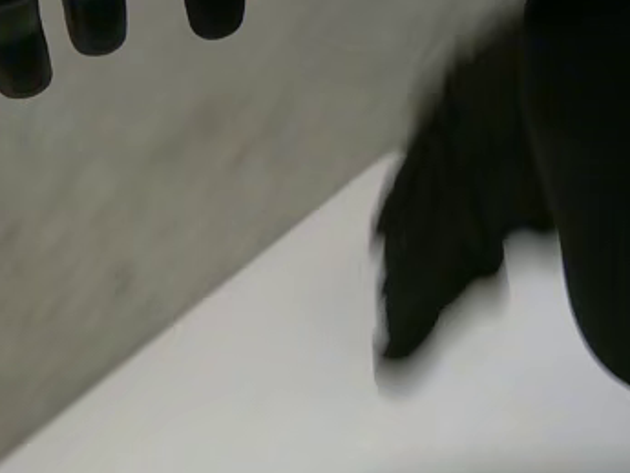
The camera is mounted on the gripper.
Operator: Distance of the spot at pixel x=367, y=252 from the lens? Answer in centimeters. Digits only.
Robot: 67.2
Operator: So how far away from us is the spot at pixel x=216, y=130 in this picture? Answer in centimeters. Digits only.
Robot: 80.7
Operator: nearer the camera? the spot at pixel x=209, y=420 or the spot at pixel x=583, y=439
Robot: spot at pixel x=583, y=439
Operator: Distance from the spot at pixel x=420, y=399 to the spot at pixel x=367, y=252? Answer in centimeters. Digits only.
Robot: 27.2
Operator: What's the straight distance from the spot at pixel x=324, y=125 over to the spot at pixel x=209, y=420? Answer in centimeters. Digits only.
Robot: 50.8
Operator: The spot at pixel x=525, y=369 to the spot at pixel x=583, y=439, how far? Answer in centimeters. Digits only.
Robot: 6.5
